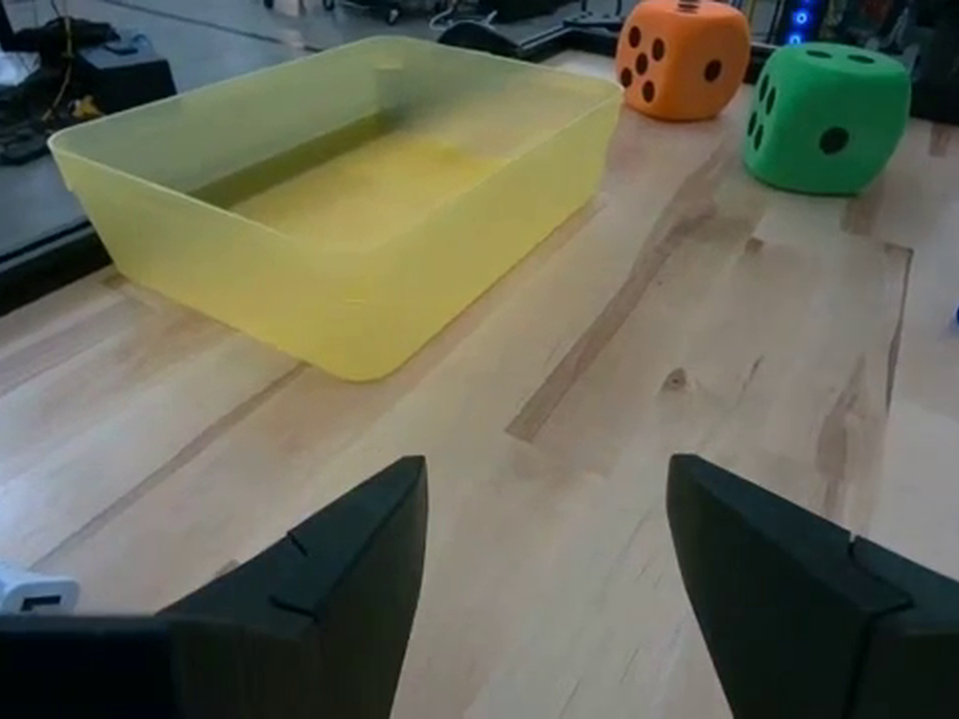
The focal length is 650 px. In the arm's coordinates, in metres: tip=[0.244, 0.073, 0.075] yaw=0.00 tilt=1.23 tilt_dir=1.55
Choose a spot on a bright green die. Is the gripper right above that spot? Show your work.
Bright green die: at (834, 88)
Where the gripper would land: (517, 716)
Error right in the image: about 0.197 m
Error up in the image: about 0.335 m
Image right, in the arm's axes = (cos(yaw), sin(yaw)) = (cos(0.00), sin(0.00)) = (1.000, 0.000)
Image up, in the arm's axes = (-sin(yaw), cos(yaw)) = (0.000, 1.000)
Move = error right * image right + error up * image up = 0.197 * (1.000, 0.000) + 0.335 * (0.000, 1.000) = (0.197, 0.335) m
Goal = tip + move = (0.244, 0.073) + (0.197, 0.335) = (0.441, 0.408) m
Distance to move = sqrt(0.197^2 + 0.335^2) = 0.389 m
Lined up (within 0.02 m)? 0.389 >= 0.02, so no
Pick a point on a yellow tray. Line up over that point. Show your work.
Yellow tray: at (318, 196)
Where the gripper would land: (517, 716)
Error right in the image: about -0.115 m
Error up in the image: about 0.299 m
Image right, in the arm's axes = (cos(yaw), sin(yaw)) = (cos(0.00), sin(0.00)) = (1.000, 0.000)
Image up, in the arm's axes = (-sin(yaw), cos(yaw)) = (0.000, 1.000)
Move = error right * image right + error up * image up = -0.115 * (1.000, 0.000) + 0.299 * (0.000, 1.000) = (-0.115, 0.299) m
Goal = tip + move = (0.244, 0.073) + (-0.115, 0.299) = (0.129, 0.372) m
Distance to move = sqrt((-0.115)^2 + 0.299^2) = 0.320 m
Lined up before moving (within 0.02 m)? 0.320 >= 0.02, so no
